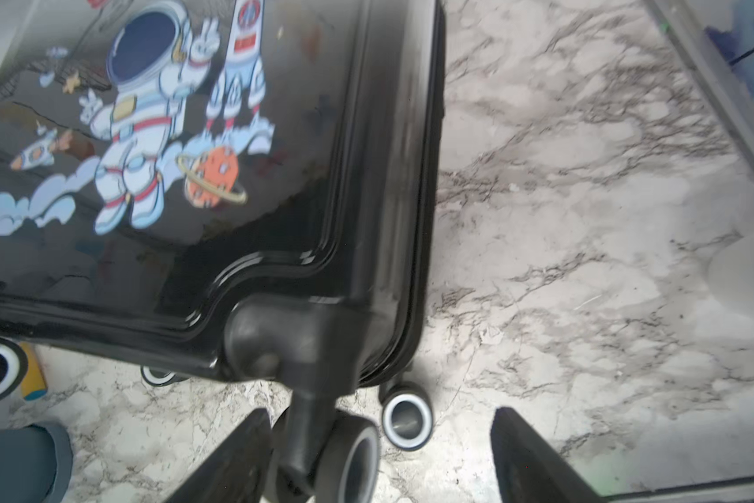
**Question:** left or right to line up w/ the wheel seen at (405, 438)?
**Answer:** Right.

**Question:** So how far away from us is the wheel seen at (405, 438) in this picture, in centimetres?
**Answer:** ~31.2 centimeters.

